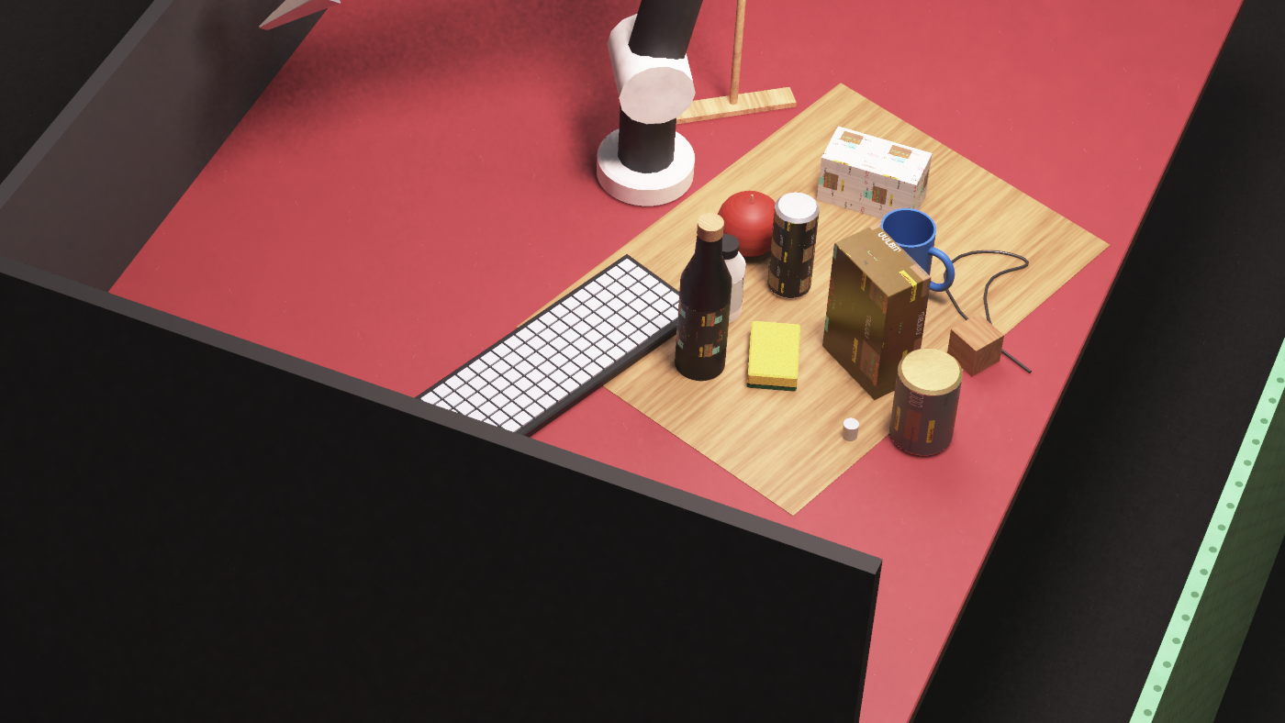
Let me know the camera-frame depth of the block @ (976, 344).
Approx. 3.82 m
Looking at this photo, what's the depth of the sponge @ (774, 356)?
Approx. 3.82 m
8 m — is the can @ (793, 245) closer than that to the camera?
Yes
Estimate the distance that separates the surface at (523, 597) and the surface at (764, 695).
Approx. 0.25 m
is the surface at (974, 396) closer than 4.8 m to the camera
Yes
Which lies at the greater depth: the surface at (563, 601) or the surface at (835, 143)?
The surface at (835, 143)
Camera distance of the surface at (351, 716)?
Approx. 3.39 m
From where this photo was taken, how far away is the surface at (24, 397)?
Approx. 3.25 m
